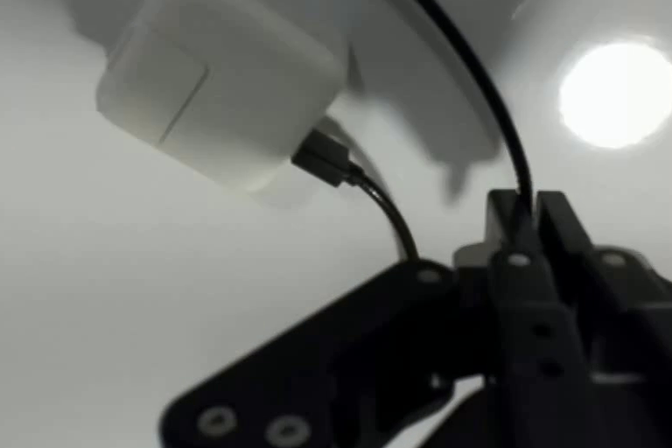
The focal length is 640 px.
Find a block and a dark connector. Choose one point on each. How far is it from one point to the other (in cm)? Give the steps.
Block: at (226, 82), depth: about 14.3 cm
Dark connector: at (325, 157), depth: about 17.5 cm
Difference in the image plane: about 2.4 cm
Depth difference = 17.5 - 14.3 = 3.2 cm
Total distance = sqrt(difference in the image plane^2 + depth difference^2) = sqrt(2.4^2 + 3.2^2) = 4.0 cm
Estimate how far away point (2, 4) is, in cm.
16.0
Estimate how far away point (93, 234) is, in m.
0.199
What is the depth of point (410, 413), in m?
0.117
